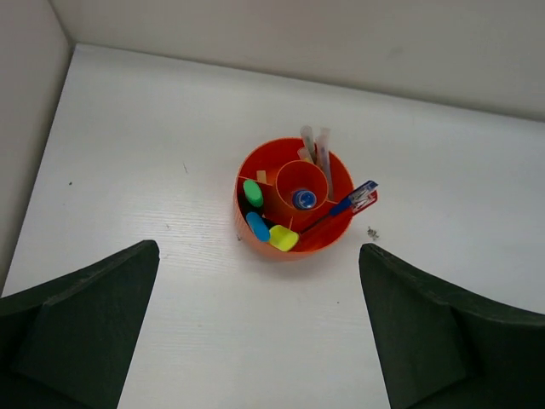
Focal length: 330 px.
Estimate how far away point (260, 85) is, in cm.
54.0
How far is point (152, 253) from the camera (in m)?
0.145
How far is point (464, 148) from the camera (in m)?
0.572
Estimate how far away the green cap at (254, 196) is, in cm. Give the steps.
True span ~ 3.3 cm
Edges: (246, 180), (260, 206)
Span in pixels = sqrt((260 - 246)**2 + (206 - 180)**2) = 30 px
Depth = focal length * true span / span in pixels = 330 * 3.3 / 30 = 36.3 cm
